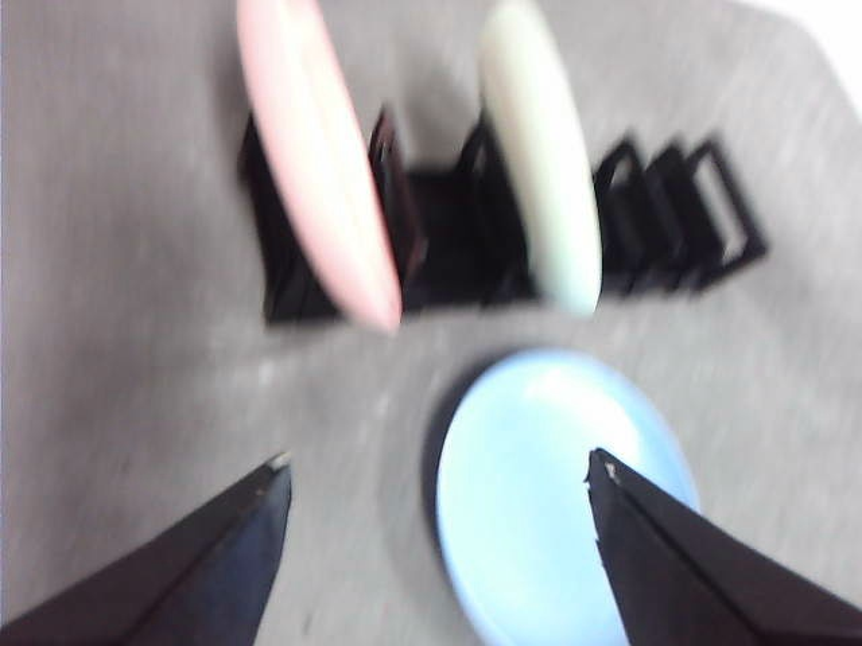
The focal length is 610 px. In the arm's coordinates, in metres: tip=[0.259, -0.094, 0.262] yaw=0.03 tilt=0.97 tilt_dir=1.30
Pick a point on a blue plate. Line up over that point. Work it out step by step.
Blue plate: pixel (516, 528)
Where the gripper would land: (256, 613)
Error right in the picture ≈ 0.156 m
Error up in the picture ≈ 0.054 m
Picture right, in the arm's axes = (cos(yaw), sin(yaw)) = (cos(0.03), sin(0.03)) = (1.000, 0.030)
Picture up, in the arm's axes = (-sin(yaw), cos(yaw)) = (-0.030, 1.000)
Move = error right · picture right + error up · picture up = 0.156 · (1.000, 0.030) + 0.054 · (-0.030, 1.000) = (0.154, 0.059) m
Target = tip + move = (0.259, -0.094) + (0.154, 0.059) = (0.413, -0.035) m
Distance to move = √(0.154² + 0.059²) = 0.165 m
Lined up already (within 0.02 m)? 0.165 ≥ 0.02, so no
